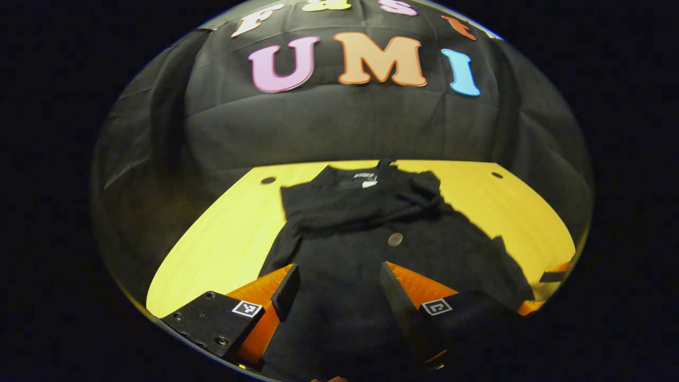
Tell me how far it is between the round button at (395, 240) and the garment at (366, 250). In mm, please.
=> 49 mm
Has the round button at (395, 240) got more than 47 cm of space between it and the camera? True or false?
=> false
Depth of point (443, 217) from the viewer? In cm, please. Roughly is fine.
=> 26 cm
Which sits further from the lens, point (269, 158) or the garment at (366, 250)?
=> point (269, 158)
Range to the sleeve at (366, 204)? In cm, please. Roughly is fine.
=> 28 cm
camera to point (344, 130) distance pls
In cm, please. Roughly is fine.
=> 58 cm
